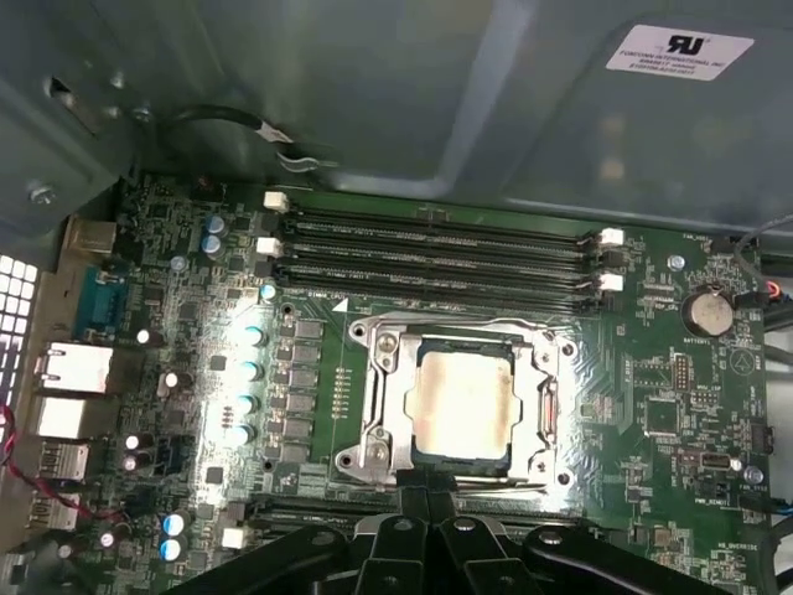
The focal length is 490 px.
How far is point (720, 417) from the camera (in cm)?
22.5
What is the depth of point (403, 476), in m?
0.205
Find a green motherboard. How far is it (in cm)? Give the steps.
Position in the image: (651, 418)
Opposite edges: (140, 385), (763, 385)
Size in pixels = 763 - 140 = 623 px
Real size: about 28.4 cm
Distance from the camera = focal length * real size / size in pixels = 490 * 28.4 / 623 = 22.3 cm
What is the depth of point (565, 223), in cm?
23.3
